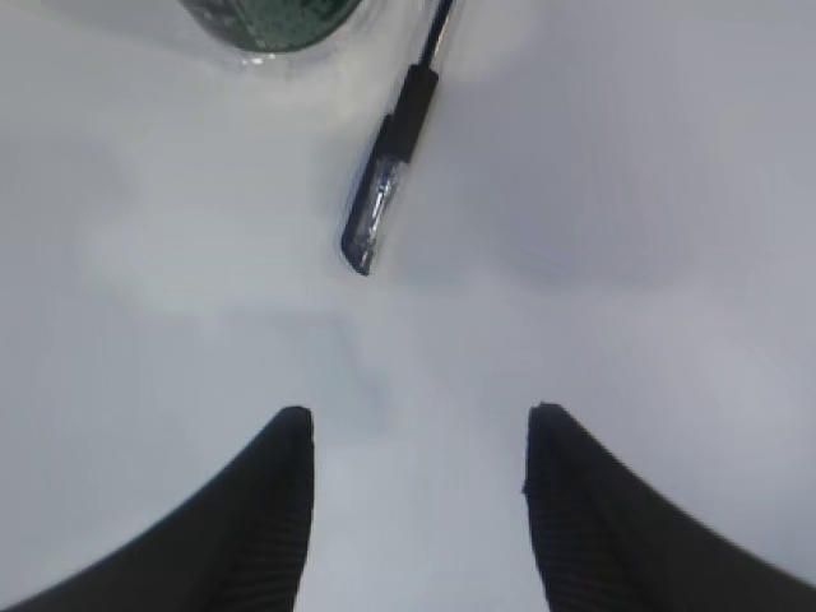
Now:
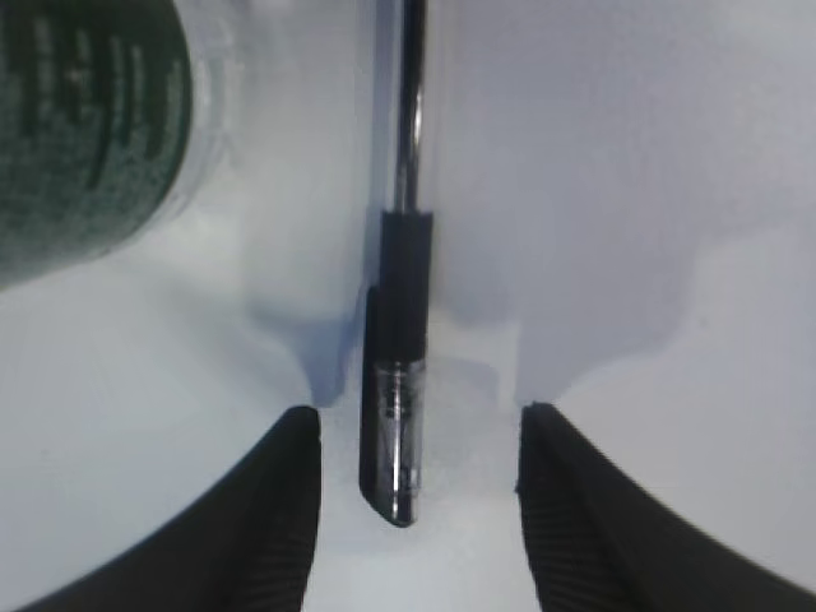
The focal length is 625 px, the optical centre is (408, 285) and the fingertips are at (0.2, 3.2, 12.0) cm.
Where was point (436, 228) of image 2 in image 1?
[439, 86]
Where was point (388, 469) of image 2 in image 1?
[366, 230]
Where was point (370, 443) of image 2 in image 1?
[357, 211]
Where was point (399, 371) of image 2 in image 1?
[395, 164]
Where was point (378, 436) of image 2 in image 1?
[364, 206]
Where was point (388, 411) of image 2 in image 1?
[380, 188]
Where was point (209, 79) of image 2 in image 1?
out of view
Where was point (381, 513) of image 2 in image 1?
[351, 261]
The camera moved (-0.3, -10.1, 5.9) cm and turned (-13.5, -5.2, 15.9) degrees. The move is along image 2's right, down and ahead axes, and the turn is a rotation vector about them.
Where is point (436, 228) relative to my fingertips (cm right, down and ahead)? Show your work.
Same point in image 1: (439, 86)
Lens distortion: small
Corrected for the turn = (439, 86) rotated by (13.5, 5.2, -15.9) degrees = (418, -102)
Parallax in y = -102 - 228 = -330 px
Pixels from centre = -102 - 285 = -387 px
Depth = (focal length · move down - pixels from centre · move ahead) / parallax = (625 · (-10.1) - (-387) · 5.9) / (-330) = (-6312.5 - (-2283.3)) / (-330) = -4029.2 / (-330) = 12.2 cm
Right of the camera = (x - centre x) · depth / focal length = (436 - 408) · 12.2 / 625 = 0.5 cm
Down from the camera = (y - centre y) · depth / focal length = (228 - 285) · 12.2 / 625 = -1.1 cm
From the fingertips = (right, down, depth) - fingertips = (0.5, -1.1, 12.2) - (0.2, 3.2, 12.0) = (0.3, -4.3, 0.2) cm
Between the fingers? no
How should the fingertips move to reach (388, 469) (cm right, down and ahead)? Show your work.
Same point in image 1: (366, 230)
Lens distortion: small
Corrected for the turn = (366, 230) rotated by (13.5, 5.2, -15.9) degrees = (387, 84)
Parallax in y = 84 - 469 = -385 px
Pixels from centre = 84 - 285 = -201 px
Depth = (focal length · move down - pixels from centre · move ahead) / parallax = (625 · (-10.1) - (-201) · 5.9) / (-385) = (-6312.5 - (-1185.9)) / (-385) = -5126.6 / (-385) = 13.3 cm
Right of the camera = (x - centre x) · depth / focal length = (388 - 408) · 13.3 / 625 = -0.4 cm
Down from the camera = (y - centre y) · depth / focal length = (469 - 285) · 13.3 / 625 = 3.9 cm
From the fingertips = (right, down, depth) - fingertips = (-0.4, 3.9, 13.3) - (0.2, 3.2, 12.0) = (-0.6, 0.7, 1.3) cm
Between the fingers? maybe
